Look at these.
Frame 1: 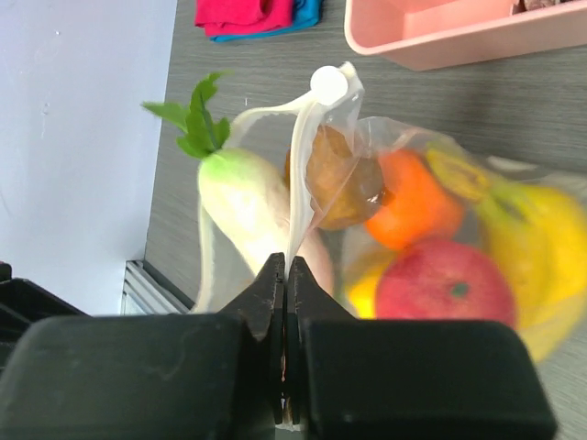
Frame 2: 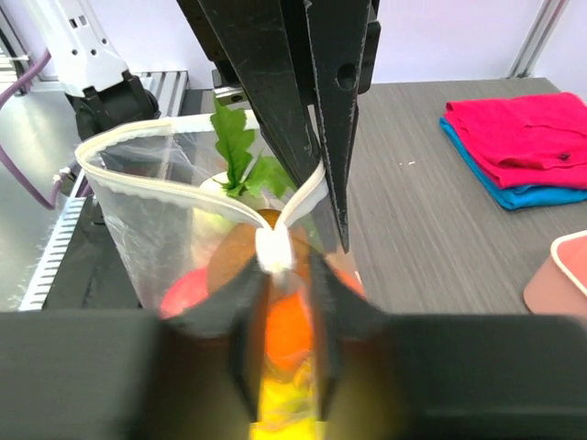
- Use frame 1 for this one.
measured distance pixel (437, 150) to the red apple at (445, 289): 138 millimetres
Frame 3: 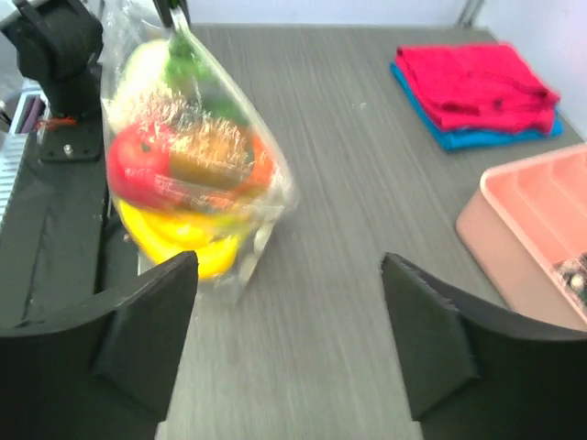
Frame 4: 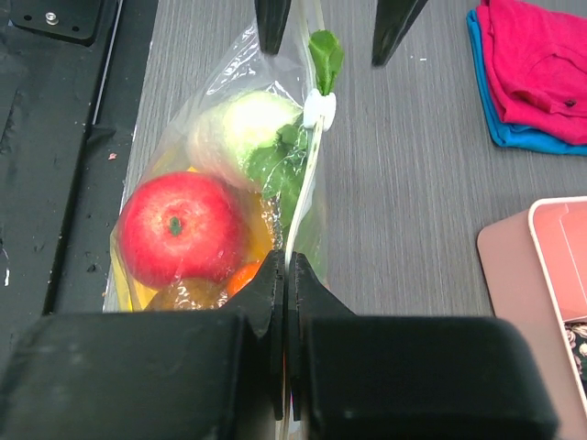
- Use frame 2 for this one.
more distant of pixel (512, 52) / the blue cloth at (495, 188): pixel (512, 52)
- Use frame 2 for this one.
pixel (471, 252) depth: 443 millimetres
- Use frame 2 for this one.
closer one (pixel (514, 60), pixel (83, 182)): pixel (83, 182)
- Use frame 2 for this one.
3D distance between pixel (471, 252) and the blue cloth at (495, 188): 114 millimetres
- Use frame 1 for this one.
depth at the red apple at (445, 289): 200 millimetres
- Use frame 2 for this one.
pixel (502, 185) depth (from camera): 472 millimetres
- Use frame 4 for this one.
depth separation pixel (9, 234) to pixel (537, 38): 207 millimetres
